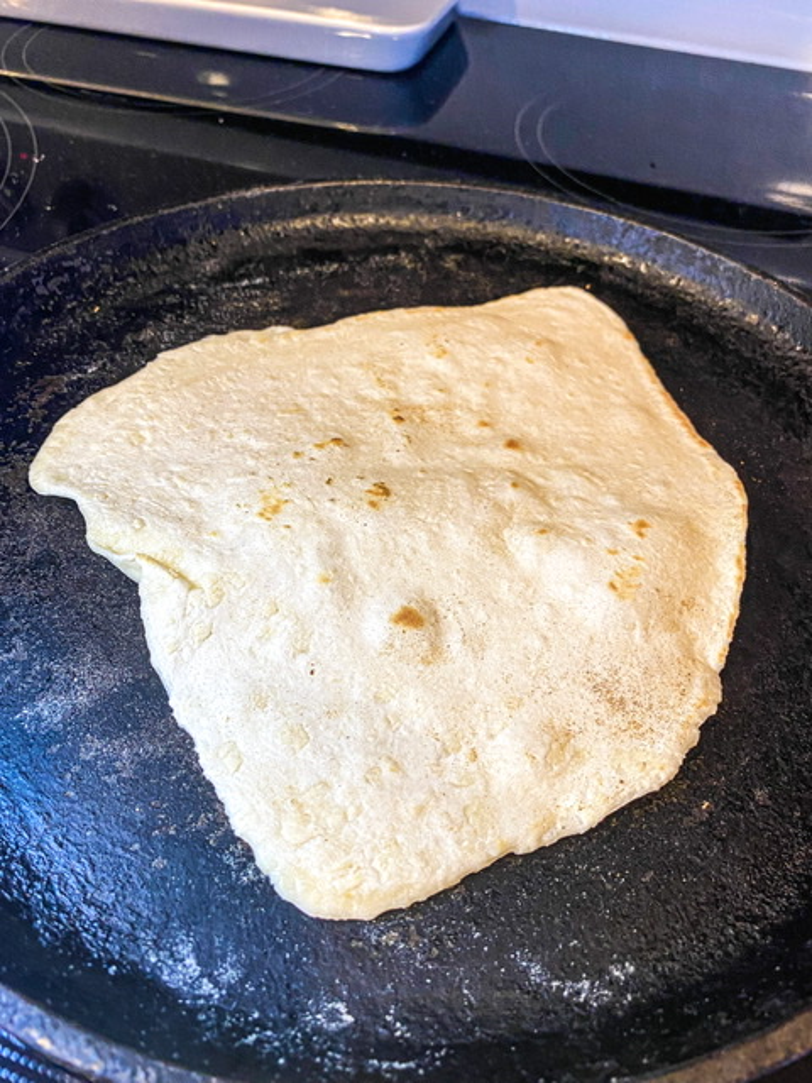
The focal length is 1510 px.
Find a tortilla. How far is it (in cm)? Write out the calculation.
Position in the image: (416, 577)
Endpoints: (31, 476), (721, 664)
Size in the image = √((721 − 31)² + (664 − 476)²) = 715 px
Actual size ≈ 21.0 cm
Distance = focal length × actual size / size in the image = 1510 × 21.0 / 715 = 44.3 cm
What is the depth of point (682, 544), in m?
0.457
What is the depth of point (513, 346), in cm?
51.1
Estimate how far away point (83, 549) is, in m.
0.462
